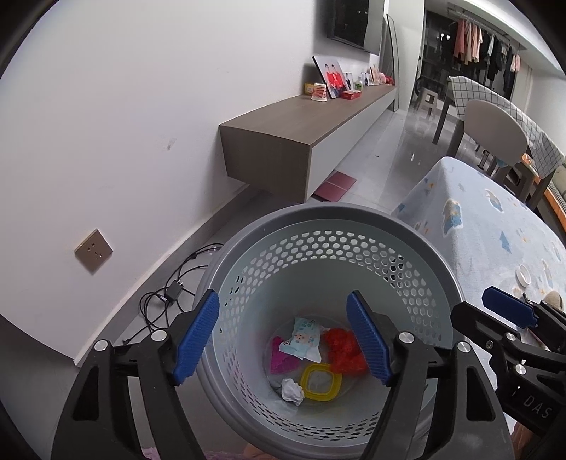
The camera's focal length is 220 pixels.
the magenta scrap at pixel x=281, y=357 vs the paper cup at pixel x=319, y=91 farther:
The paper cup
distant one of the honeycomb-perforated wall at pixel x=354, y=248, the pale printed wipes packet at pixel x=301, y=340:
The pale printed wipes packet
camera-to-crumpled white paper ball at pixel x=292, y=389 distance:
11 inches
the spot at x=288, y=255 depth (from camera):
11 inches
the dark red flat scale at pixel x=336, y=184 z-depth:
40 inches
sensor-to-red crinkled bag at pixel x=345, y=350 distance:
12 inches
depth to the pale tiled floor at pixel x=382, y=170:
46 inches
